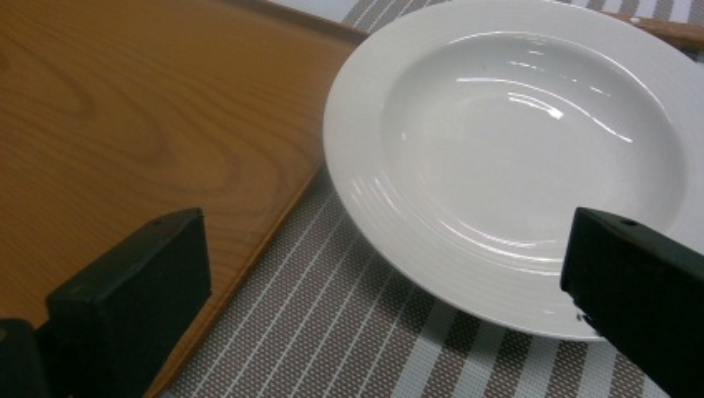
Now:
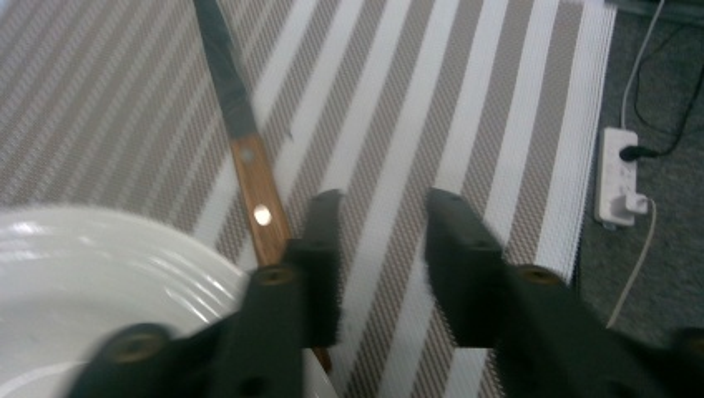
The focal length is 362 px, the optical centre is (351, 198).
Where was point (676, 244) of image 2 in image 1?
out of view
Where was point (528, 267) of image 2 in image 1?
on the gripper
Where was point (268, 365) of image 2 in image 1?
on the gripper
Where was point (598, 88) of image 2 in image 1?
out of view
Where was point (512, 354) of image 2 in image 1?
on the gripper
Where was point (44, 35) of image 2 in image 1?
out of view
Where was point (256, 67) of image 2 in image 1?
out of view
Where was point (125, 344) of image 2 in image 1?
on the gripper
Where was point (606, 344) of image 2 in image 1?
on the gripper
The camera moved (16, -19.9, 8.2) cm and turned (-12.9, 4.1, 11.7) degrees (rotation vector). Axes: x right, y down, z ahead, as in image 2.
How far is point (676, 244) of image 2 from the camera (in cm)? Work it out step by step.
Match in image 1: out of view, so can't triangulate
Estimated depth ≈ 80.0 cm
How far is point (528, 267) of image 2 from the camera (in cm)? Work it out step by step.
Match in image 1: it moves with the camera, so can't triangulate
Estimated depth ≈ 7.4 cm
